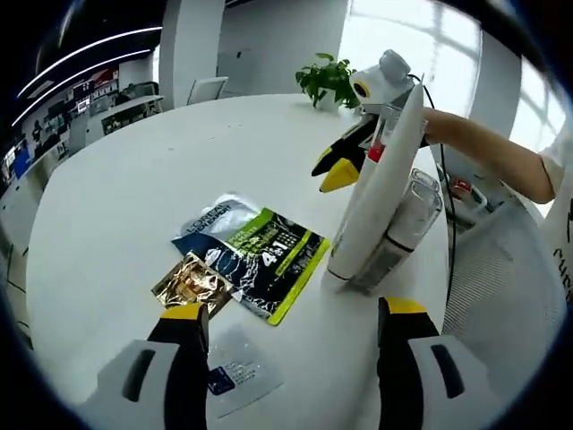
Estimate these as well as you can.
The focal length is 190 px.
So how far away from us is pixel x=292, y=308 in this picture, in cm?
~15.9 centimetres.
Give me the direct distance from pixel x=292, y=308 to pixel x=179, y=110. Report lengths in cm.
~95.9 centimetres.
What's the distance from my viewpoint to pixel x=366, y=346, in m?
~0.134 metres.
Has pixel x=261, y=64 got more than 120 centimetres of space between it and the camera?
Yes.
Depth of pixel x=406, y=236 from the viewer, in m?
~0.117 metres.
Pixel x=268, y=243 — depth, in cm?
~21.0 centimetres.
